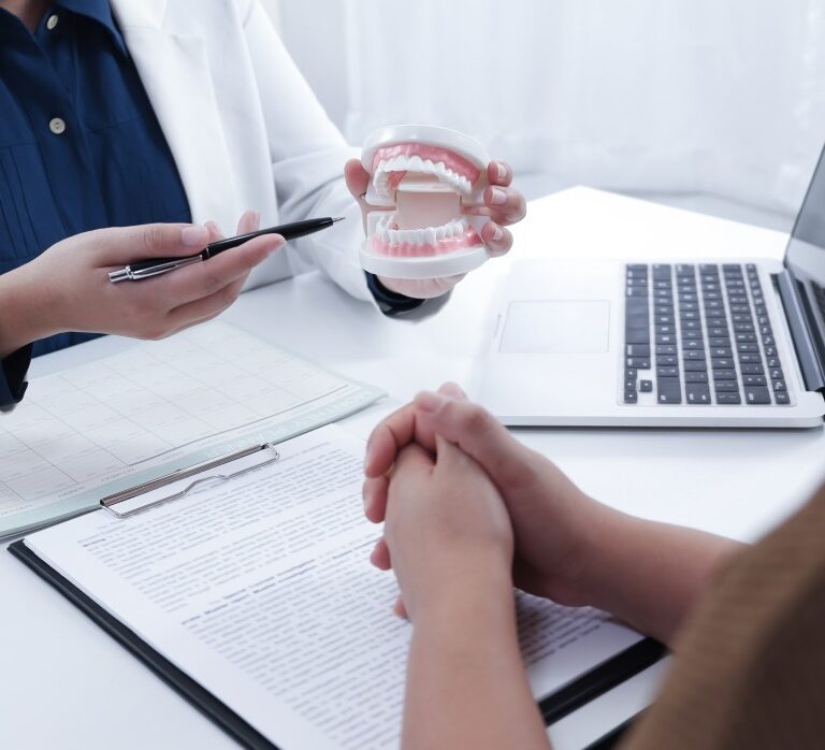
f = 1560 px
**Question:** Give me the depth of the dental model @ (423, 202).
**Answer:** 0.907 m

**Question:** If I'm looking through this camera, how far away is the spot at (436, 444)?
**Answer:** 0.712 m

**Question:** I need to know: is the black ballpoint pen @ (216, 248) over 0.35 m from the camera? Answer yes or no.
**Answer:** yes

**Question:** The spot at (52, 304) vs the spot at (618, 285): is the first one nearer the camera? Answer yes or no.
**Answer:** yes

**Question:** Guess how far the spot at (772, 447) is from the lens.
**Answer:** 0.852 m

